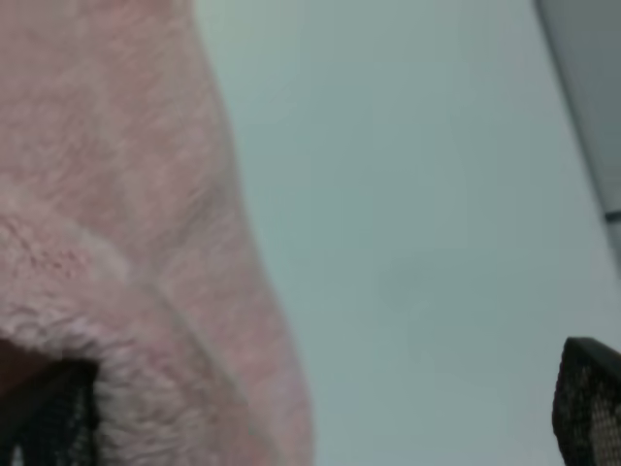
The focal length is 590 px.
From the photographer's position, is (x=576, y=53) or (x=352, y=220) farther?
(x=576, y=53)

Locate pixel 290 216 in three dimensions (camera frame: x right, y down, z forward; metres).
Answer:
(-0.008, -0.007, 0.214)

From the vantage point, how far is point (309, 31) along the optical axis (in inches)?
8.92

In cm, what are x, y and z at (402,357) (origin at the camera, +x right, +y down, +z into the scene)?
(3.6, 5.0, 24.3)

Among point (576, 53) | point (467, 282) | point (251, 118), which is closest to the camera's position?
point (251, 118)

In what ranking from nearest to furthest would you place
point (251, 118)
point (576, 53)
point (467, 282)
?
1. point (251, 118)
2. point (467, 282)
3. point (576, 53)

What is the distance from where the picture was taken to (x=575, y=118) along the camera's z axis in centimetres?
33.5

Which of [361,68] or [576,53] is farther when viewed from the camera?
[576,53]

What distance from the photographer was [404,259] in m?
0.245

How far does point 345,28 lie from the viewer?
9.37 inches

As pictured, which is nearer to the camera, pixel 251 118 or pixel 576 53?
pixel 251 118

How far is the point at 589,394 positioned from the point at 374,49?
0.179m

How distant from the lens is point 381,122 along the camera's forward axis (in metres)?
0.243

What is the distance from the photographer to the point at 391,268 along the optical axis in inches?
9.48

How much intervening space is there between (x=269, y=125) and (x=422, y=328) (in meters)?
0.107

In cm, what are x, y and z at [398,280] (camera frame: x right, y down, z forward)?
(3.5, 1.8, 24.3)

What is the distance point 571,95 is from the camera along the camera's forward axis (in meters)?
0.351

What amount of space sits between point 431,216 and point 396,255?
0.028m

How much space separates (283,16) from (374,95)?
0.048m

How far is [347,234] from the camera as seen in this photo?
22.8 cm

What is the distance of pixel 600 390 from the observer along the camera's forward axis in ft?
0.315

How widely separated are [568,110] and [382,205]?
155 millimetres

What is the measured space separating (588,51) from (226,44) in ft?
0.764
